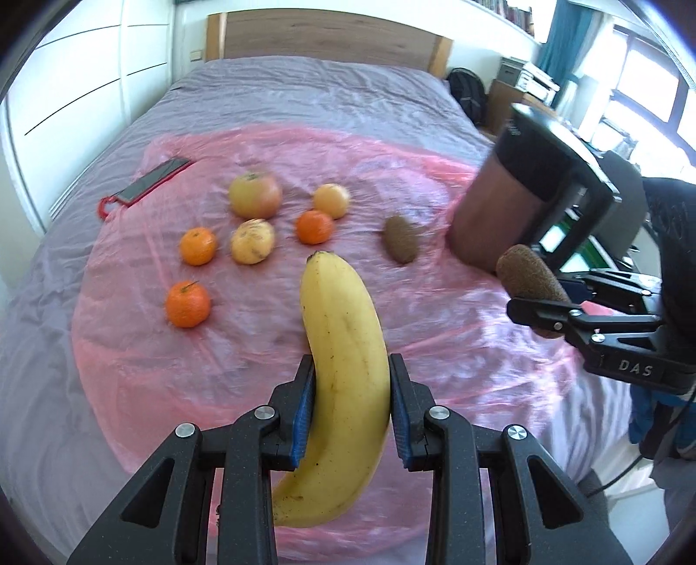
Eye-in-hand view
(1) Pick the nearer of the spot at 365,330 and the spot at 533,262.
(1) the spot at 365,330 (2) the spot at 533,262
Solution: (1) the spot at 365,330
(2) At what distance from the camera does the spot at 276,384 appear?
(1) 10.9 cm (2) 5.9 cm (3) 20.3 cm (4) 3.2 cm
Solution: (3) 20.3 cm
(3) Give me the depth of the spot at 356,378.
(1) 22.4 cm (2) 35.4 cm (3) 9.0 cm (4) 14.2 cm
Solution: (3) 9.0 cm
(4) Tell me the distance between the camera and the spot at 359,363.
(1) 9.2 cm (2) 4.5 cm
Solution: (1) 9.2 cm
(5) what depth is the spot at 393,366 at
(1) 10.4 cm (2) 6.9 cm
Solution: (1) 10.4 cm
